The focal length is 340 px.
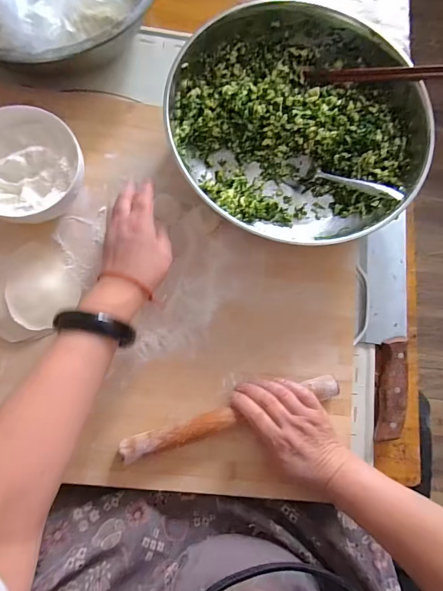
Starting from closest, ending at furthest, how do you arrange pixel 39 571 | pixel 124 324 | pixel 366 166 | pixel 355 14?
1. pixel 124 324
2. pixel 39 571
3. pixel 366 166
4. pixel 355 14

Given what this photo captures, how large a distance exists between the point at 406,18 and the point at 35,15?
1.818ft

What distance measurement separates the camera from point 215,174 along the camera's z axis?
45.7cm

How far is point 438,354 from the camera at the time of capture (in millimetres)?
1085

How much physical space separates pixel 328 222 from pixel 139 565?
457 millimetres

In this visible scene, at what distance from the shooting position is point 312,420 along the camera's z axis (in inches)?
14.62

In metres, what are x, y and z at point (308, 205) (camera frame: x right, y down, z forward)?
(0.116, -0.120, 0.465)

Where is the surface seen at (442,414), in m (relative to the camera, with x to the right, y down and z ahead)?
(0.656, 0.355, 1.021)

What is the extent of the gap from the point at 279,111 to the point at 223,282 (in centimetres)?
22.9

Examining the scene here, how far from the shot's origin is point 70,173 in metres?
0.383

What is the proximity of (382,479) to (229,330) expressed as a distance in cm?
22.3

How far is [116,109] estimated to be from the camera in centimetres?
47.4

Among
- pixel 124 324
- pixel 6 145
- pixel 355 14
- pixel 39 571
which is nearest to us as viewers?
pixel 124 324

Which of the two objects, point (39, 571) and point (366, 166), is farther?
point (366, 166)

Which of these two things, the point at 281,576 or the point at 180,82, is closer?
the point at 281,576

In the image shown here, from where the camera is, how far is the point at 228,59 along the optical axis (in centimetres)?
44.9

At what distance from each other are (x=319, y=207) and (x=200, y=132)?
18.3cm

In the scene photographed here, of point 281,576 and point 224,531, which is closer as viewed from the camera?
point 281,576

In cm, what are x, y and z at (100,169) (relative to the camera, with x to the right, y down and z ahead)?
(-15.7, -16.4, 44.8)

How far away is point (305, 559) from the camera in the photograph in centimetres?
36.4

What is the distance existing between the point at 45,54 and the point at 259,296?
1.208 feet

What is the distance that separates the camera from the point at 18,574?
215 mm

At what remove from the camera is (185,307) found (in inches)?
16.58
